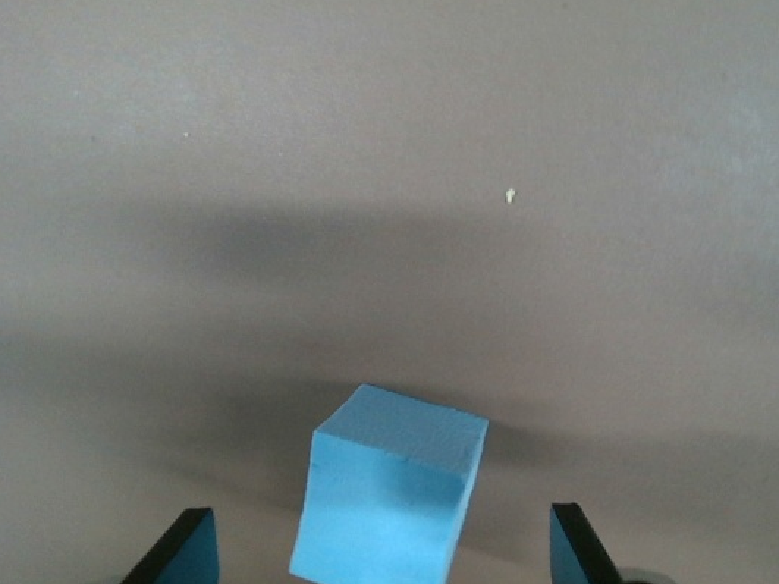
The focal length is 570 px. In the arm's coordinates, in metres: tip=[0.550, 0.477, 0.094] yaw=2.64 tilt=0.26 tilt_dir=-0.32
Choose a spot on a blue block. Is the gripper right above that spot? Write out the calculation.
Blue block: at (393, 458)
Where the gripper would land: (415, 466)
Offset right in the picture ≈ -0.007 m
Offset up in the picture ≈ 0.003 m
Picture right, in the arm's axes = (cos(yaw), sin(yaw)) = (cos(2.64), sin(2.64)) = (-0.877, 0.481)
Picture up, in the arm's axes = (-sin(yaw), cos(yaw)) = (-0.481, -0.877)
Move = offset right * picture right + offset up * picture up = -0.007 * (-0.877, 0.481) + 0.003 * (-0.481, -0.877) = (0.005, -0.006) m
Target = tip + move = (0.550, 0.477) + (0.005, -0.006) = (0.555, 0.471) m
Length of the move = sqrt(0.005^2 + (-0.006)^2) = 0.008 m
Lined up (within 0.02 m)? 0.008 < 0.02, so yes
